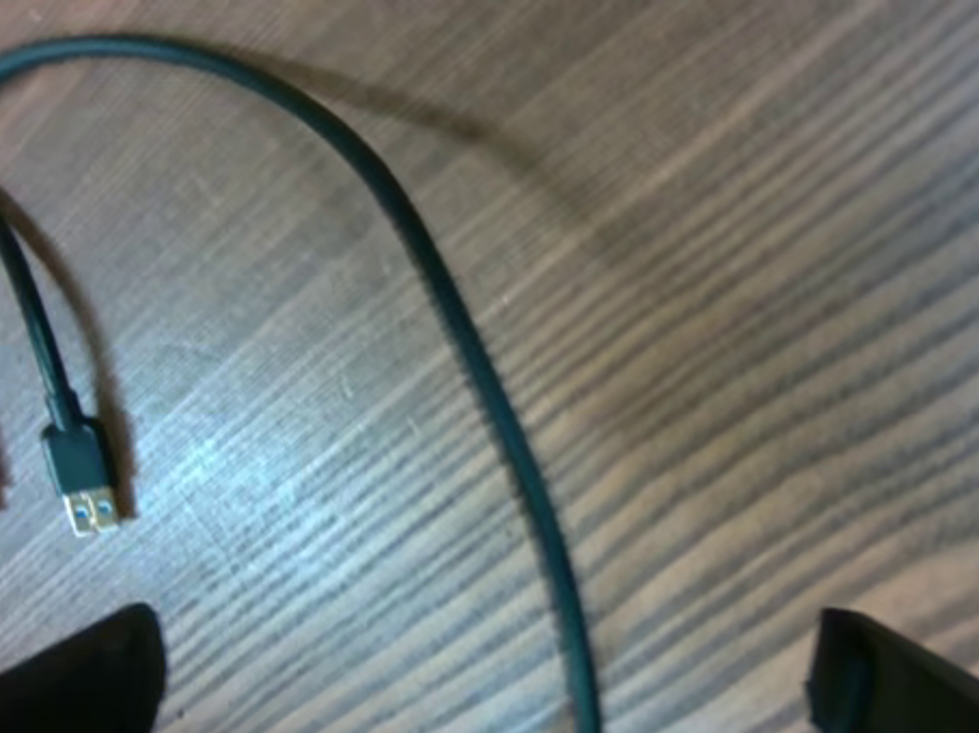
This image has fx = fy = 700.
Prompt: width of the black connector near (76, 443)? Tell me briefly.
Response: Something like 0.015 metres.

